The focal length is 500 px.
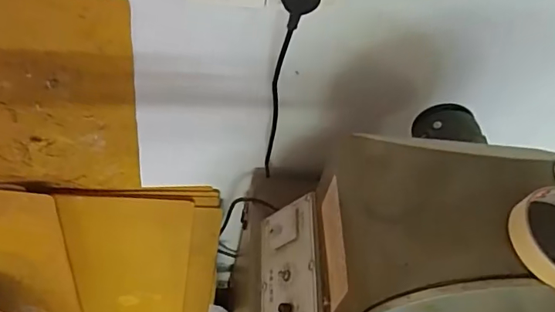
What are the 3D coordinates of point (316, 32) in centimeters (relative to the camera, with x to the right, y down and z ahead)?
(4.7, -14.9, 61.9)

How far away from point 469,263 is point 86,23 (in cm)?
48.3

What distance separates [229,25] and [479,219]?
35.0 centimetres

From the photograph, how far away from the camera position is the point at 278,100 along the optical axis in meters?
0.736

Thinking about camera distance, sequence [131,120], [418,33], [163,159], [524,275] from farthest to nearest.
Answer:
1. [163,159]
2. [131,120]
3. [418,33]
4. [524,275]

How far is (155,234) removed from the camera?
3.108 feet

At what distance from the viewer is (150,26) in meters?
0.609

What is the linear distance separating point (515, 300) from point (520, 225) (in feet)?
0.209

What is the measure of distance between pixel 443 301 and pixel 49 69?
0.534m

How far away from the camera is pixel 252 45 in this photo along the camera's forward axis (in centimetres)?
63.1

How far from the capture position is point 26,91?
26.09 inches

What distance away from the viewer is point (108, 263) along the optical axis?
0.969m

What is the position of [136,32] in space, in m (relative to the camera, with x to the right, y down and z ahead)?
(-0.175, -0.153, 0.618)

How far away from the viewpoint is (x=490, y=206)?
1.339 feet

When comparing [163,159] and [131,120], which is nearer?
[131,120]

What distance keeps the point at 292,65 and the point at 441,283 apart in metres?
0.366

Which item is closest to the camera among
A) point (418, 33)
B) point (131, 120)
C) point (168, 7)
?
point (168, 7)

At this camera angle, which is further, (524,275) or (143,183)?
(143,183)

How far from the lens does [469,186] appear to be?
0.420 m

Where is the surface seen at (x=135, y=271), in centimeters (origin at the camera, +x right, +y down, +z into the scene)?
(-28.5, 23.1, 98.7)

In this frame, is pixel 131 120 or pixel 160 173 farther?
pixel 160 173

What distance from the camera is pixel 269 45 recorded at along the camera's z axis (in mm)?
631

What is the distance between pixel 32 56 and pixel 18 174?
281 mm
